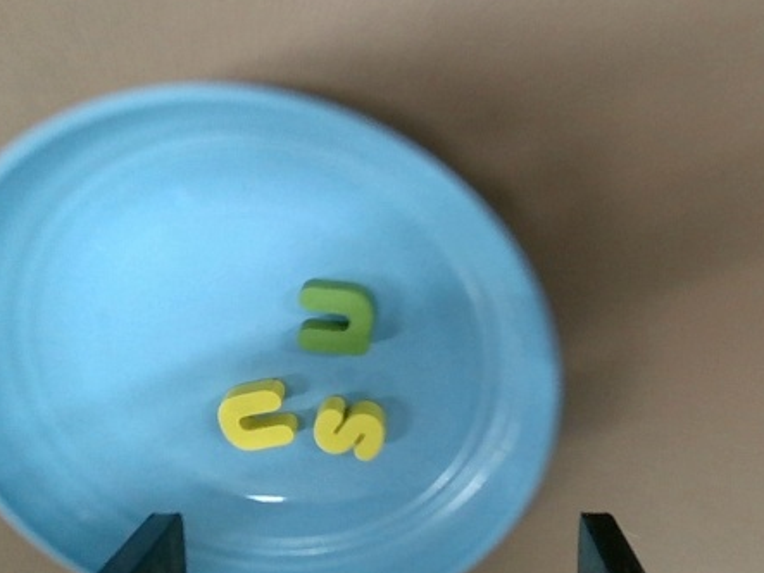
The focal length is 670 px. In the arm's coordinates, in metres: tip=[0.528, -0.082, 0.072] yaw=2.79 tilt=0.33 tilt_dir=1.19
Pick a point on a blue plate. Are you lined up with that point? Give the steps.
Blue plate: pixel (95, 302)
Going straight down, the gripper lands at: (397, 375)
Offset right in the image: about -0.098 m
Offset up in the image: about 0.029 m
Image right, in the arm's axes = (cos(yaw), sin(yaw)) = (cos(2.79), sin(2.79)) = (-0.939, 0.344)
Image up, in the arm's axes = (-sin(yaw), cos(yaw)) = (-0.344, -0.939)
Move = offset right * image right + offset up * image up = -0.098 * (-0.939, 0.344) + 0.029 * (-0.344, -0.939) = (0.082, -0.061) m
Goal = tip + move = (0.528, -0.082) + (0.082, -0.061) = (0.610, -0.143) m
Length of the move = sqrt(0.082^2 + (-0.061)^2) = 0.102 m
Lined up (within 0.02 m)? 0.102 >= 0.02, so no
